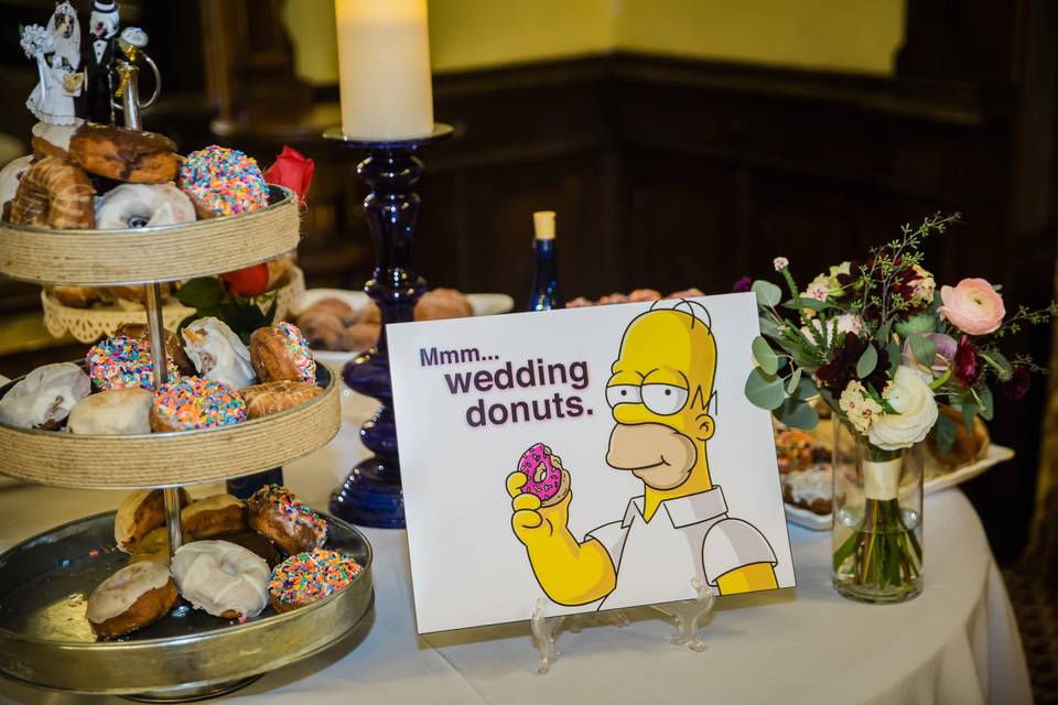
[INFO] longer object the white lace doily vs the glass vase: white lace doily
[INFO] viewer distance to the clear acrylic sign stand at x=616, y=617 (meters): 1.68
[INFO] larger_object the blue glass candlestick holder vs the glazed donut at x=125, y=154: blue glass candlestick holder
